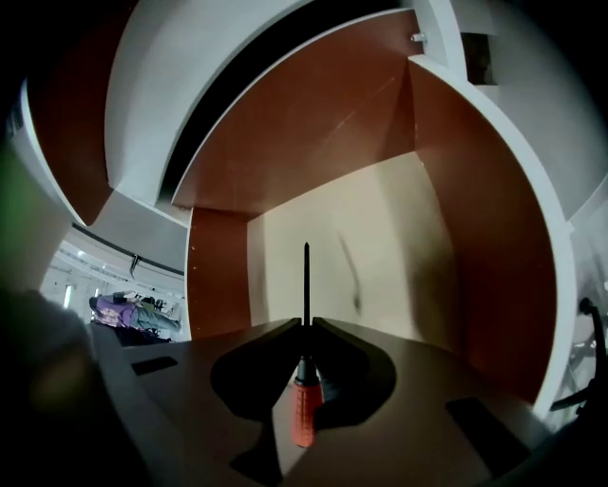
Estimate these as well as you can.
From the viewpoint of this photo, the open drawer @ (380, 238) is 5.2 in away.
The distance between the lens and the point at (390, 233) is 5.0 in.
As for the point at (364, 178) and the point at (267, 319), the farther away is the point at (267, 319).
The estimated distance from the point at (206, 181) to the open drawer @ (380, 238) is 7.7 in.
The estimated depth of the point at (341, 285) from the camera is 5.8 in.
